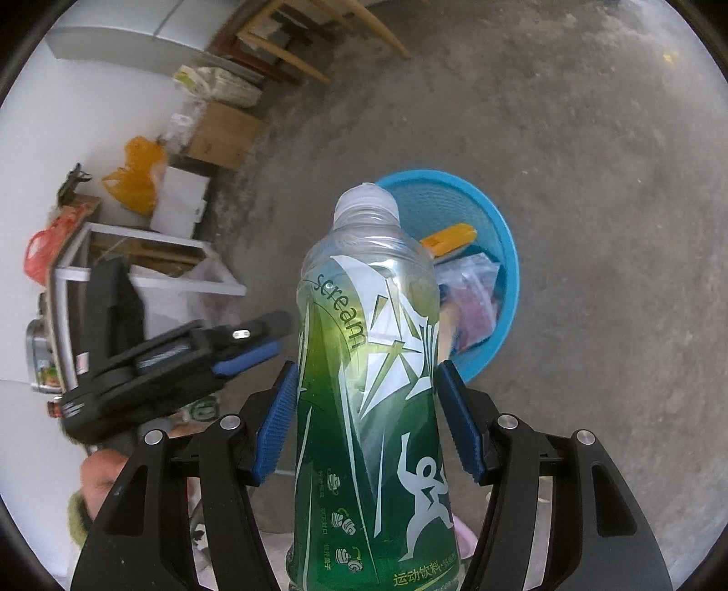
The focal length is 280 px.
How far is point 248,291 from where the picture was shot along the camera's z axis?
0.894 m

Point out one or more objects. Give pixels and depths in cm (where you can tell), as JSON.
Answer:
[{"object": "cardboard box", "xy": [222, 132], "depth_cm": 95.0}, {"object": "yellow bag", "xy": [136, 182]}, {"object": "basket", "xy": [505, 254]}, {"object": "white frame table", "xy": [150, 264]}, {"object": "green-labelled plastic bottle", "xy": [373, 387], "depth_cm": 9.5}]

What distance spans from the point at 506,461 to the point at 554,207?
40.6 centimetres

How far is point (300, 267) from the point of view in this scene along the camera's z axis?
2.335 ft

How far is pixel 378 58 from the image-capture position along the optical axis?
1.936ft

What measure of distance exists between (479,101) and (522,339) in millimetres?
441

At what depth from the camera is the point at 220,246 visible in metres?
1.135

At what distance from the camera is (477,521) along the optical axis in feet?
1.200

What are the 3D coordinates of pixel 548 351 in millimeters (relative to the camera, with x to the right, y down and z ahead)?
(252, 74, 336)

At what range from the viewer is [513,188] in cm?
38.0

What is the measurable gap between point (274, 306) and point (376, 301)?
28.76 inches

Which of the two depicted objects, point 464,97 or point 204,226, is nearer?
point 464,97

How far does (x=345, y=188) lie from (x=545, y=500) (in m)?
0.749

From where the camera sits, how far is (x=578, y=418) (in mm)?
294

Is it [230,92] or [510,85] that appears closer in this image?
[510,85]

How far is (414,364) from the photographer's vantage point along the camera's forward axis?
0.102m

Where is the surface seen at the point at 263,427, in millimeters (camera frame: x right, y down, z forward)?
(-33, 39, 75)

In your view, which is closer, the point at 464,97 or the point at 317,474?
the point at 317,474
